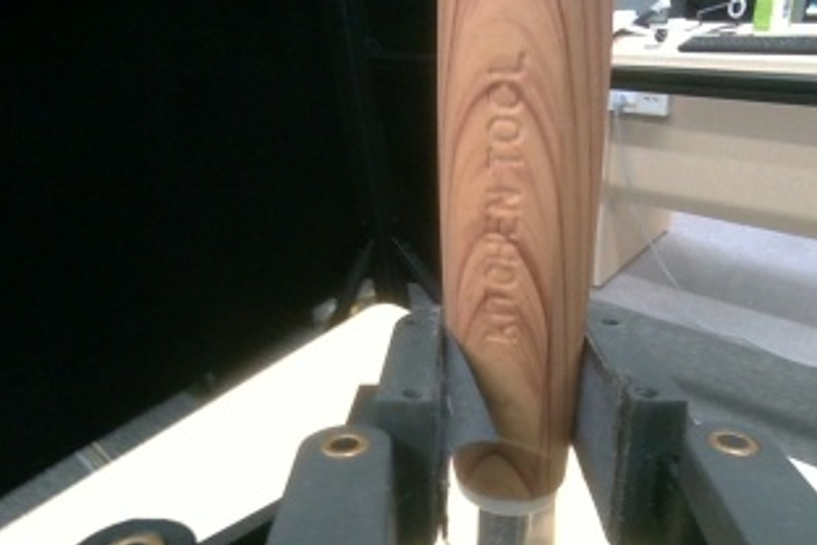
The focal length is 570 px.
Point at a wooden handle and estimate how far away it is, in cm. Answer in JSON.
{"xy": [522, 45], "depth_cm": 7.6}
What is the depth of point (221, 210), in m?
1.221
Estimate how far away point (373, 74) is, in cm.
131.0
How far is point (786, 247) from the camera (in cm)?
192.6
